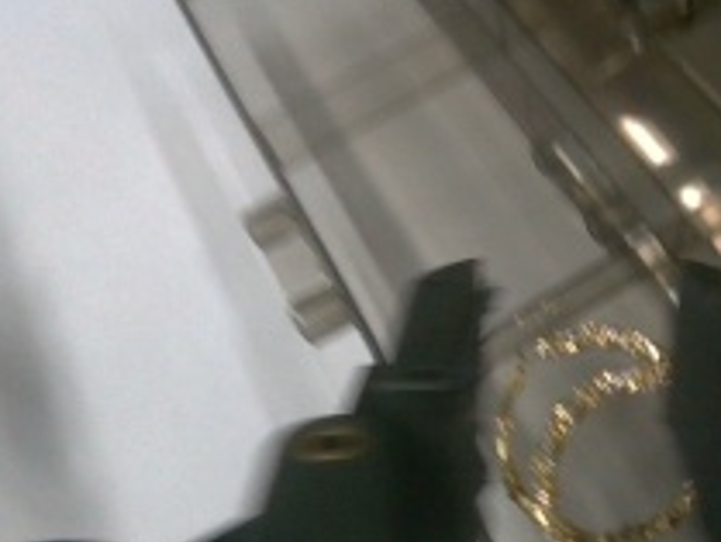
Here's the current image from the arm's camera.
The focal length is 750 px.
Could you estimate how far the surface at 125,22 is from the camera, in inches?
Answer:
10.7 inches.
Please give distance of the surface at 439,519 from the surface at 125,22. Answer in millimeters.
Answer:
236 millimeters.
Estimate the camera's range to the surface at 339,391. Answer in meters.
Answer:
0.193 meters.
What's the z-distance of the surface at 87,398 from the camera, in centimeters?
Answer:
20.5 centimeters.
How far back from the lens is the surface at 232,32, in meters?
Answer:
0.261 meters.
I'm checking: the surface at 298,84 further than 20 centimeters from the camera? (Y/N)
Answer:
Y.
